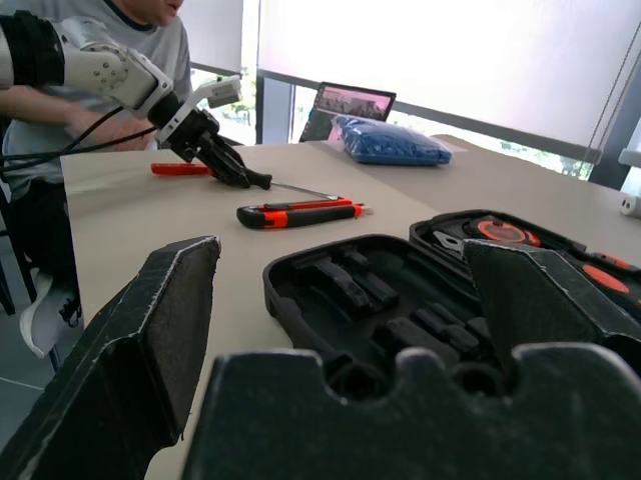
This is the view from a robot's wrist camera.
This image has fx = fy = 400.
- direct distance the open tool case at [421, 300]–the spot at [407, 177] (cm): 34.0
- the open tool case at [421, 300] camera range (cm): 29.0
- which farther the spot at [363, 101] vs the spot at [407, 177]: spot at [363, 101]
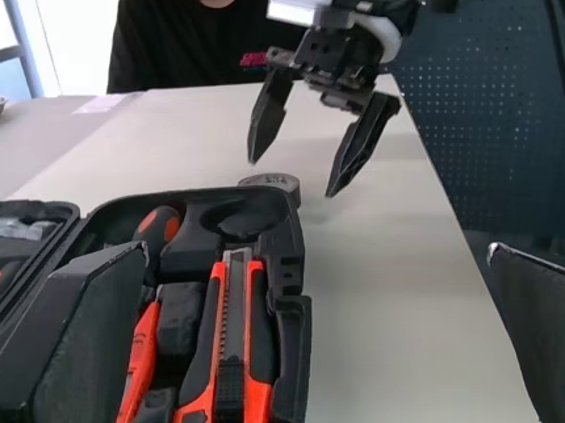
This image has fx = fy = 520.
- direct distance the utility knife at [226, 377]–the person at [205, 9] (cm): 85.6
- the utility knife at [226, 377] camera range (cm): 21.2
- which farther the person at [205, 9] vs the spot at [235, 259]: person at [205, 9]
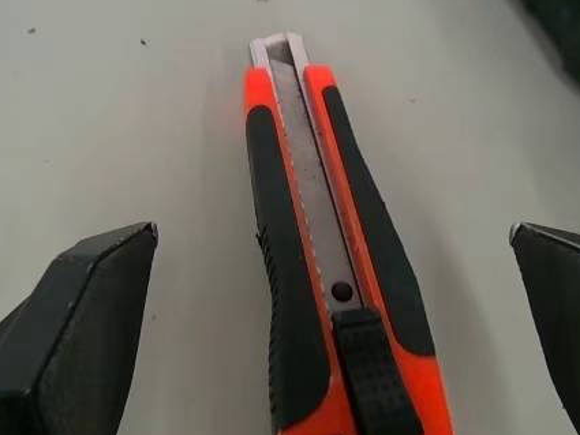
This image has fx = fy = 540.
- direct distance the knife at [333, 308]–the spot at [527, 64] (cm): 13.0
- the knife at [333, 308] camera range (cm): 10.2
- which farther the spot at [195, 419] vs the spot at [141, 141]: spot at [141, 141]
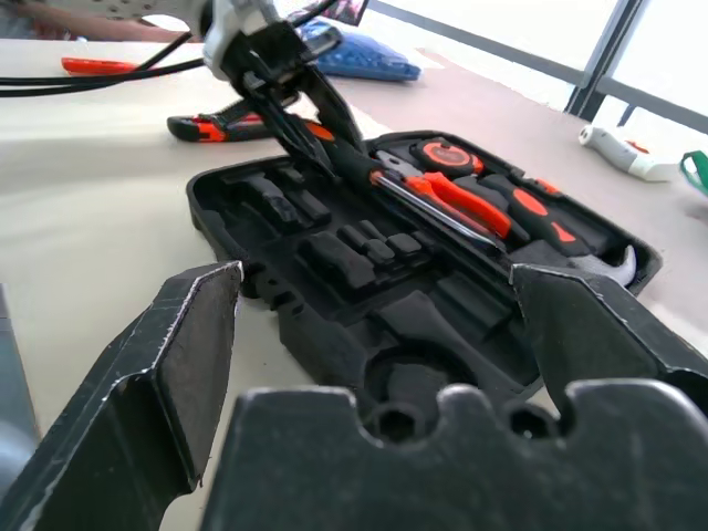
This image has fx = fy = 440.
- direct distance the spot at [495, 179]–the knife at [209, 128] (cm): 25.8
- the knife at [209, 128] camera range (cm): 39.6
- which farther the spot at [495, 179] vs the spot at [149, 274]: spot at [495, 179]
